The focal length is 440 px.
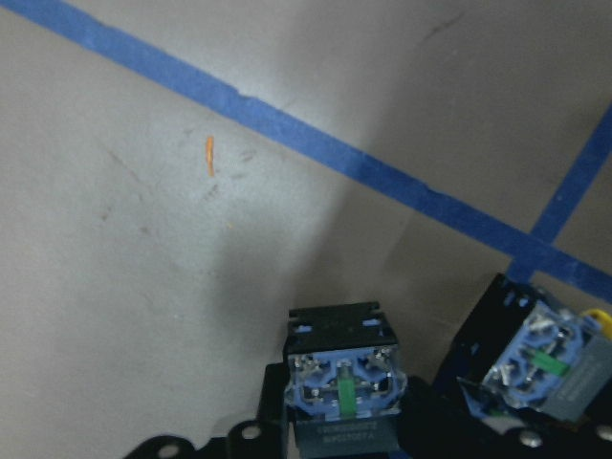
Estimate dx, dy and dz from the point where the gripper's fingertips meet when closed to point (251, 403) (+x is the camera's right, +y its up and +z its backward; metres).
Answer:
(-0.036, -0.013, -0.021)

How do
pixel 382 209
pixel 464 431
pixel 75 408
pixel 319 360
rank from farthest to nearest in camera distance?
pixel 75 408 > pixel 382 209 > pixel 319 360 > pixel 464 431

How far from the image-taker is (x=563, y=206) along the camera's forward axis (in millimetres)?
160

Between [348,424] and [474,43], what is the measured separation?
12.5 cm

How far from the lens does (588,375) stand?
0.474 ft

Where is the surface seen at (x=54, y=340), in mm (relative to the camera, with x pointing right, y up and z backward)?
(-99, -43, -172)

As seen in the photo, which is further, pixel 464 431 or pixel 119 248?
pixel 119 248

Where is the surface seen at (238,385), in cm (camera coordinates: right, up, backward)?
(-2.8, -6.2, -17.9)

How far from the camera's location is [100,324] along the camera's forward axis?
17.0 centimetres

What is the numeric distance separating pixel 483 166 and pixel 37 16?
6.09 inches

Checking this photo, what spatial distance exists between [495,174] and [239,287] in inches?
3.98

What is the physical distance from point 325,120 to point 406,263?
0.198ft

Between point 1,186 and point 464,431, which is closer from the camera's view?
point 464,431

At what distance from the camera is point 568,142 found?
0.15 m

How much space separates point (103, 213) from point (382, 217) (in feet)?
0.33

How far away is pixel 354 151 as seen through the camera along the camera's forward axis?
0.15 m

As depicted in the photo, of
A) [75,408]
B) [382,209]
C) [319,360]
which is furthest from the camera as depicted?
[75,408]

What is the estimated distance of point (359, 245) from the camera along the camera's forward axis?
0.16 m

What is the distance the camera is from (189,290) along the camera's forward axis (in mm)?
167

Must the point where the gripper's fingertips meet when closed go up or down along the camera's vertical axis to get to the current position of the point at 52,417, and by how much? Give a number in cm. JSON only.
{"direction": "down", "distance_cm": 1.9}

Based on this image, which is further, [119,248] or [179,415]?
[179,415]

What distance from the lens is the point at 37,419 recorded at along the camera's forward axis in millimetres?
182

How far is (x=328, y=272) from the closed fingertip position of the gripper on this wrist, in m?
0.04

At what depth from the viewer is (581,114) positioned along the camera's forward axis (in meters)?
0.15

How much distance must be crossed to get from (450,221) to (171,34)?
0.11 metres

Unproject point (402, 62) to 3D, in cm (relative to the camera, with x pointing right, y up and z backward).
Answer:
(3.1, 5.5, -14.5)

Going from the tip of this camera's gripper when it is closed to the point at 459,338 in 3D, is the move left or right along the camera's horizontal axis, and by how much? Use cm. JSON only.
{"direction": "right", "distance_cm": 4.5}
